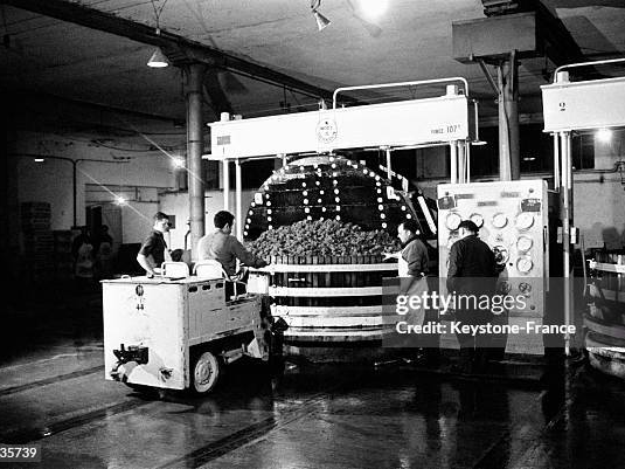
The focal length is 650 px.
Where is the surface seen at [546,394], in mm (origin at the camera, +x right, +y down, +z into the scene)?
(2491, 1706, 6941)

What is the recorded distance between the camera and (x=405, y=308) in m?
8.86

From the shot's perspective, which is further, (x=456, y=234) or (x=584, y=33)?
(x=584, y=33)

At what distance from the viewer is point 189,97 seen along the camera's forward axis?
13.8m

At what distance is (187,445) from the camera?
559 cm

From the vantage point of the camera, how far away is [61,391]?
7.68 metres

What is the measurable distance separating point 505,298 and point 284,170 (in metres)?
3.86

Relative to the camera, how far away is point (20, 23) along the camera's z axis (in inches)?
473

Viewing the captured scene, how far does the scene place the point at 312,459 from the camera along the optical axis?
516 centimetres

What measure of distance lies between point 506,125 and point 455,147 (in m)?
1.14

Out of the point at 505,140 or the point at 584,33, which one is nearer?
the point at 505,140

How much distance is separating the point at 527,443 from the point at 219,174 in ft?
71.5

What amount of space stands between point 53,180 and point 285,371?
17047 mm

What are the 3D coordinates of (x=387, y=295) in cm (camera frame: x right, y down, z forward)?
(102, 82, 886)

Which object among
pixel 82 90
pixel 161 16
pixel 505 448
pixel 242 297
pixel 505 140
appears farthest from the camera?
pixel 82 90

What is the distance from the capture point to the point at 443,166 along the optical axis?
71.8 ft

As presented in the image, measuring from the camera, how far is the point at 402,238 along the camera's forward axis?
8850mm

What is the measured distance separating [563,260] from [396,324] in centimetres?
242

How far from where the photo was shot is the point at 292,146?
32.4 ft

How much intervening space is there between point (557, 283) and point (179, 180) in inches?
809

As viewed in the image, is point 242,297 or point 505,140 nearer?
point 242,297

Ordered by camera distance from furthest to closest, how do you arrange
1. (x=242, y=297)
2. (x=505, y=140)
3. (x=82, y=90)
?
(x=82, y=90) > (x=505, y=140) > (x=242, y=297)

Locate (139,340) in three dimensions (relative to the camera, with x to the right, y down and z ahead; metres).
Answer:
(-1.84, 1.13, 6.98)
